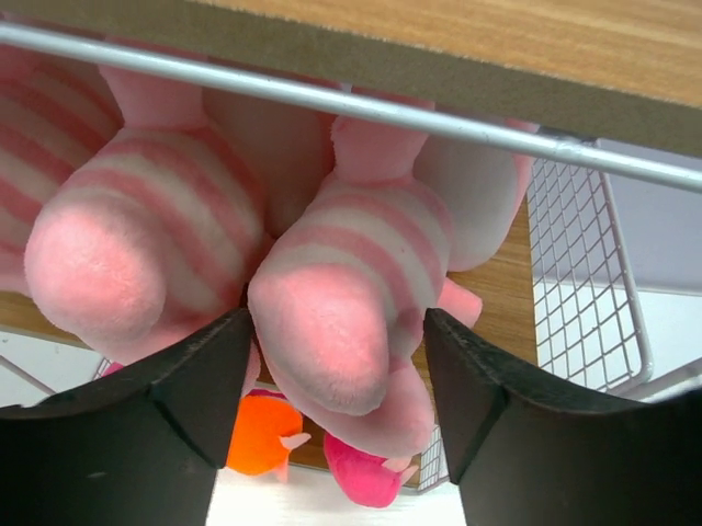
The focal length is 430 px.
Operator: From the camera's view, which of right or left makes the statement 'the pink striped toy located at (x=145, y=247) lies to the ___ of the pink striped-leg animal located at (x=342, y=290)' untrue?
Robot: right
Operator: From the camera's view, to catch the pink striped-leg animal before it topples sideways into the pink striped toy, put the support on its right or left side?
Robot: left
